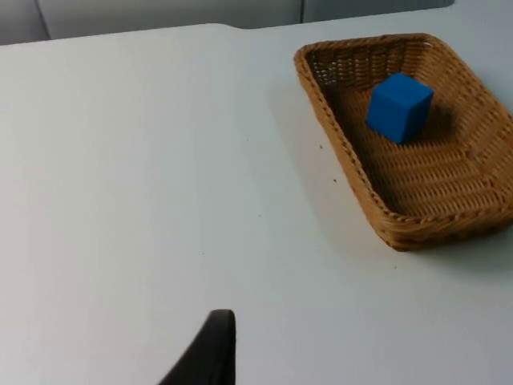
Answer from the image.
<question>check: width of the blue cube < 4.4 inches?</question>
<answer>yes</answer>
